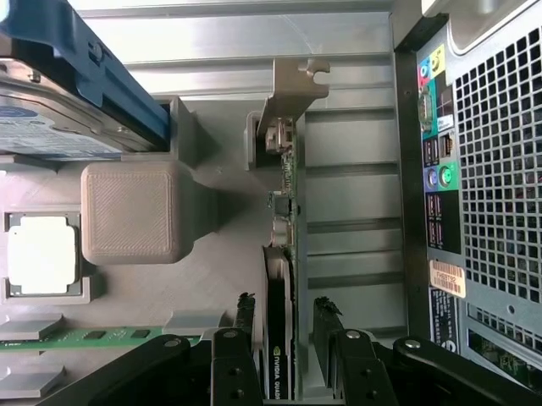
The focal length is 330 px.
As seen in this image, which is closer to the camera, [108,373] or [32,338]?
[108,373]

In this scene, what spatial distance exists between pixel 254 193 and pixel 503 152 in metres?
0.144

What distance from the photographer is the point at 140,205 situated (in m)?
0.090

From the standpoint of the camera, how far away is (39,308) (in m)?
0.223

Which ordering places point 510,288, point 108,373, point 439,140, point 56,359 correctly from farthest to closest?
point 56,359, point 439,140, point 510,288, point 108,373

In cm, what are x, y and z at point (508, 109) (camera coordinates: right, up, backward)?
(10.6, 4.3, -14.6)

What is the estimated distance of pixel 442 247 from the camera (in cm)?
20.5

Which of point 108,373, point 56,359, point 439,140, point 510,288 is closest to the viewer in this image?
point 108,373

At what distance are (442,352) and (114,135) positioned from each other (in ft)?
0.510

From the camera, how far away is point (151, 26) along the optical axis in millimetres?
236

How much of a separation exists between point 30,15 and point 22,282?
0.194 metres

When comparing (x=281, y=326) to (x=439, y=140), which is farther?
(x=439, y=140)

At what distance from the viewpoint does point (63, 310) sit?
226 mm

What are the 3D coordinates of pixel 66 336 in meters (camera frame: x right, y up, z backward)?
(-0.132, -0.084, -0.213)

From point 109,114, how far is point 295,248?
9.7 cm

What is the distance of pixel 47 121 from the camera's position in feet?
0.416

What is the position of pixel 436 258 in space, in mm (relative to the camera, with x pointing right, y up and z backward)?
(106, -33, -212)

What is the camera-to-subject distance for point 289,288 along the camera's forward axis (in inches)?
6.15

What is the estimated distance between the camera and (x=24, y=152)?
18.8 cm

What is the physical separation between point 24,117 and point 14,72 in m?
0.043

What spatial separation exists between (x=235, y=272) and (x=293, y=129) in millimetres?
118

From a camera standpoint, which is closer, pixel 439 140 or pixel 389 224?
pixel 439 140

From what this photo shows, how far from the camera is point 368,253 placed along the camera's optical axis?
9.45 inches
